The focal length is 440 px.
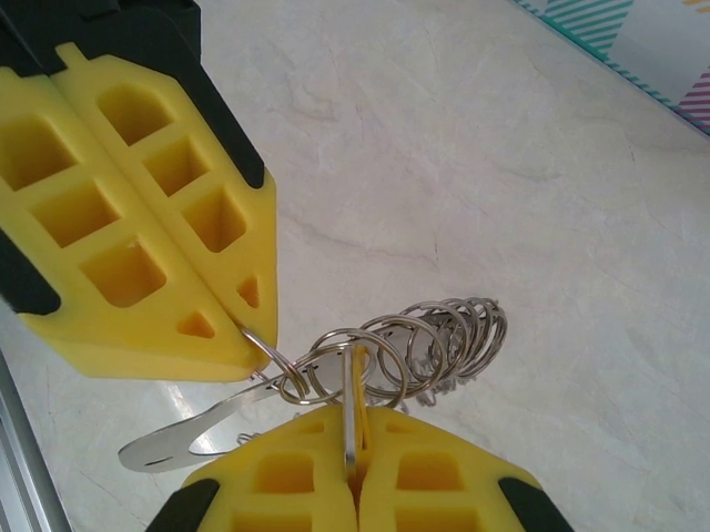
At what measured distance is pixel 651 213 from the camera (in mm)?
393

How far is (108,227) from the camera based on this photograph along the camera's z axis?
0.072 m

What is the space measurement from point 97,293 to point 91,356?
11 millimetres

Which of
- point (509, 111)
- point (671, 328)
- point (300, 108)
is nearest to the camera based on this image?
point (671, 328)

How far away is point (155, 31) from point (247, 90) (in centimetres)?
48.9

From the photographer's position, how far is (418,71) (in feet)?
1.603

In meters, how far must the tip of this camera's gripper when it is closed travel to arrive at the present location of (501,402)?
0.320

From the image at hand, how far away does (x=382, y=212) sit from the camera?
1.471 feet

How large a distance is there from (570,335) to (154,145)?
15.16 inches

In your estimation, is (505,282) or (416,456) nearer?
(416,456)

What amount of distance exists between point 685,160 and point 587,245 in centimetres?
12.3

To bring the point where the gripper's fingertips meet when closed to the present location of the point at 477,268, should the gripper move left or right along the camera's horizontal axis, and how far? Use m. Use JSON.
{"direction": "right", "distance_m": 0.119}

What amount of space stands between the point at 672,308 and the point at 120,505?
1.753 ft

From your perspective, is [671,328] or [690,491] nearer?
[690,491]

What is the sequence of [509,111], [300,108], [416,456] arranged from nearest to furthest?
[416,456]
[509,111]
[300,108]

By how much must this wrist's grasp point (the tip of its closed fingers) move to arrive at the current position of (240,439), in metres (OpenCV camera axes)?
(-0.104, 0.126, 0.312)

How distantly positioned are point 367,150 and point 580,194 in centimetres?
21.7

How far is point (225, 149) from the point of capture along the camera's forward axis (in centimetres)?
8.6

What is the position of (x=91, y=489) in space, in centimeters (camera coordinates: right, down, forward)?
(-25.5, 21.9, 42.6)

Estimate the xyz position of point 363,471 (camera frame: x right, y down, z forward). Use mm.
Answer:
(2, 31, 65)

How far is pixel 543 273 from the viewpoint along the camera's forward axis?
1.305ft

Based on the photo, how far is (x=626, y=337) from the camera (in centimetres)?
36.8

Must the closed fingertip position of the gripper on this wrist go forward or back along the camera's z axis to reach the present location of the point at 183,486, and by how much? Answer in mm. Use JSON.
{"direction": "back", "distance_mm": 30}

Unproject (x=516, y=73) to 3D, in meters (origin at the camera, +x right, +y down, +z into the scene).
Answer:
(0.178, -0.207, 0.463)

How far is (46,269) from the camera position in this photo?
6.6cm

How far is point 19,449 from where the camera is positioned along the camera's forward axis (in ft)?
1.482
